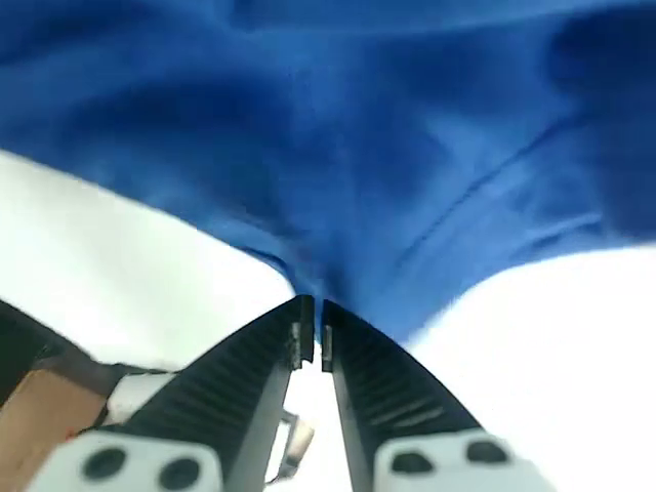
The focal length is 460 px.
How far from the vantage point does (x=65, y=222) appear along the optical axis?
0.587 ft

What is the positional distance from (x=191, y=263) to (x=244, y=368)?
0.303 ft

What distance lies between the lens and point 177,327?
0.213 meters

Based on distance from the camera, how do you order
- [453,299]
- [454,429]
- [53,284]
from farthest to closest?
1. [53,284]
2. [453,299]
3. [454,429]

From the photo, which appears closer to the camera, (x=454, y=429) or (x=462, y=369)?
(x=454, y=429)

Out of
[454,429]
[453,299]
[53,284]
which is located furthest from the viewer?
[53,284]

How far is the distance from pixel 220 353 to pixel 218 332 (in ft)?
0.363

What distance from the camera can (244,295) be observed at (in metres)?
0.190

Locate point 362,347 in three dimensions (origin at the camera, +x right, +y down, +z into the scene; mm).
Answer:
(6, 24, 109)

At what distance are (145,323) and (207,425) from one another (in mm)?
148

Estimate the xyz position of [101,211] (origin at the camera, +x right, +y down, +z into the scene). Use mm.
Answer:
(-87, -13, 171)

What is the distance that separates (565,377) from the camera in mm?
187

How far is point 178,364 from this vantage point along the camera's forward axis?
0.772 feet

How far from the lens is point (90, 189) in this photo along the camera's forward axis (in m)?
0.164

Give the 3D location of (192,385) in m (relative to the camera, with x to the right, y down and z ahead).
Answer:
(-0.030, 0.028, 0.094)

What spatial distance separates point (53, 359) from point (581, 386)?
26.4cm

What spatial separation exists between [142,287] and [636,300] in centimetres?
18.7

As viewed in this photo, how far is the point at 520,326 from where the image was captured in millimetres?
172

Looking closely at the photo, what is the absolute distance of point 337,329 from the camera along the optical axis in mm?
119

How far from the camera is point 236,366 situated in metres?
0.100

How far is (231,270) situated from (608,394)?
0.527ft

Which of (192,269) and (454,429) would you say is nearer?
(454,429)

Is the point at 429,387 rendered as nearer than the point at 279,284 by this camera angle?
Yes
